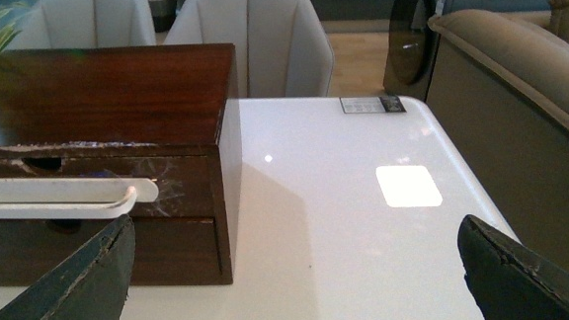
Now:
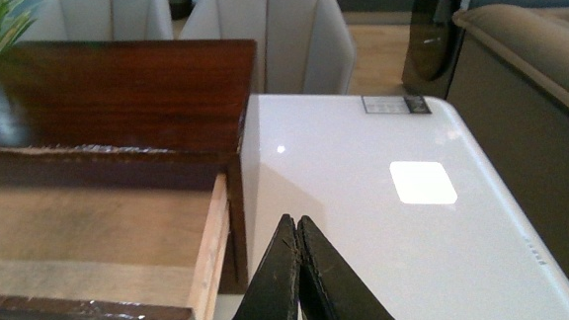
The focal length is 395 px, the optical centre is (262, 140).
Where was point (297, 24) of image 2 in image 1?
[277, 31]
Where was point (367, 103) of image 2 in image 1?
[345, 104]
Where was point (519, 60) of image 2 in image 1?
[491, 62]
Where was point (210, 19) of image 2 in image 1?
[193, 28]
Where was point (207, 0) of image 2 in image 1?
[189, 10]
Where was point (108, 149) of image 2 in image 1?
[93, 145]
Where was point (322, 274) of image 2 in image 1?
on the gripper
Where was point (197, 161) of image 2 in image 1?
[178, 153]
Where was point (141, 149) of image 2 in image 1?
[125, 144]
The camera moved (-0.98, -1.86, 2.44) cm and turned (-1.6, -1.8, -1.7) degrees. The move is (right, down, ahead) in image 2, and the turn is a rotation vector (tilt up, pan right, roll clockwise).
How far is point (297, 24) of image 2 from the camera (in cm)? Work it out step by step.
Same point in image 1: (277, 31)
Lens distortion: small
With the camera's turn undone = (277, 31) rotated by (1.6, 1.8, 1.7) degrees = (293, 20)
Parallax in x = 293 − 297 = -4 px, too small to triangulate
Depth by eye ≈ 109.1 cm
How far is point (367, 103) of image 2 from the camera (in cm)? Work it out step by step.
Same point in image 1: (345, 104)
Lens distortion: small
With the camera's turn undone = (345, 104) rotated by (1.6, 1.8, 1.7) degrees = (360, 95)
Parallax in y = 95 − 103 = -8 px, too small to triangulate
Depth by eye ≈ 85.6 cm
